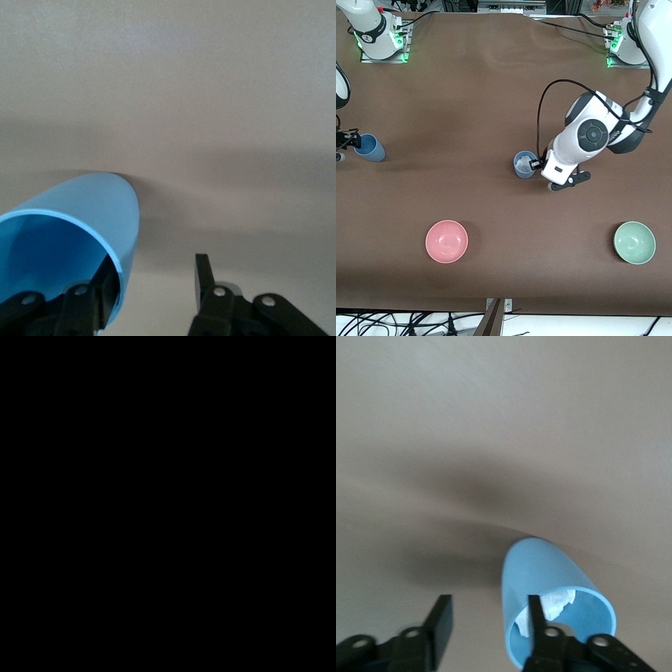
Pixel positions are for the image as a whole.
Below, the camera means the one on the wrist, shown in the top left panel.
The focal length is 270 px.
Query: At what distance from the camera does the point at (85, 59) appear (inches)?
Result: 8.1 in
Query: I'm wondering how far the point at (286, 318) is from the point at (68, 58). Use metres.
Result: 0.212 m
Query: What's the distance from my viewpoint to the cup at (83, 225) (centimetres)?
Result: 12.8 cm
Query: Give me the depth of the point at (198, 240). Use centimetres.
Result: 24.0 cm
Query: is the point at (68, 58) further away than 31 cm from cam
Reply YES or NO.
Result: NO
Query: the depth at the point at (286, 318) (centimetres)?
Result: 9.5 cm
